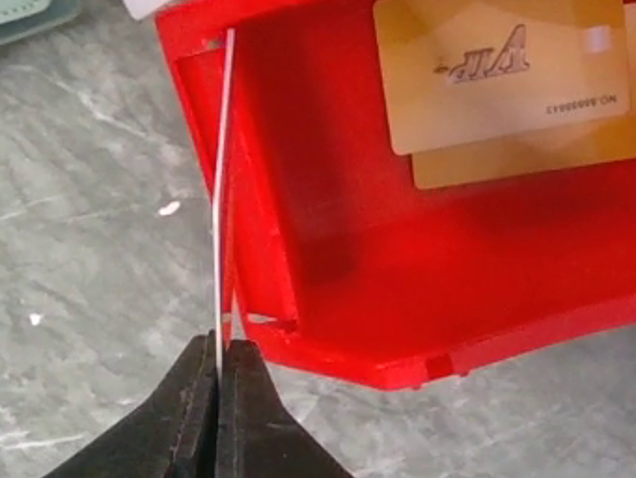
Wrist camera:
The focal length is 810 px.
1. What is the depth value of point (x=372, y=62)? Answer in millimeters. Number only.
287
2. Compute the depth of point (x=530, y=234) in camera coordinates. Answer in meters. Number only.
0.303
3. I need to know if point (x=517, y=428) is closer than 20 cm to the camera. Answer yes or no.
No
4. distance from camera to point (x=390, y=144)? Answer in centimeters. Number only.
29.5
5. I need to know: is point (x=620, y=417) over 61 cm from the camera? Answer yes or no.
No
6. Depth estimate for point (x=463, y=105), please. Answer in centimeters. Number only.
29.0
